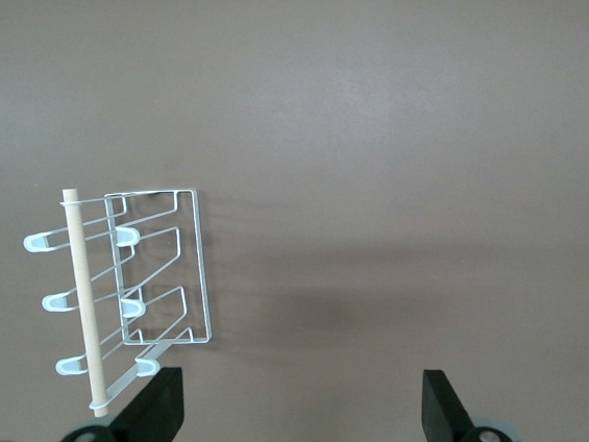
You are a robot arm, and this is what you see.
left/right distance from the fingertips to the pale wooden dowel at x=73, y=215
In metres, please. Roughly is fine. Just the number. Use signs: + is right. -0.25
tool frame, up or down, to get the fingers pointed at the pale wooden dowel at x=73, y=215 up
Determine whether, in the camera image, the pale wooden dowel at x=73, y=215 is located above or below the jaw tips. above
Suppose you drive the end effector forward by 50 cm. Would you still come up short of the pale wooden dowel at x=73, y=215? no
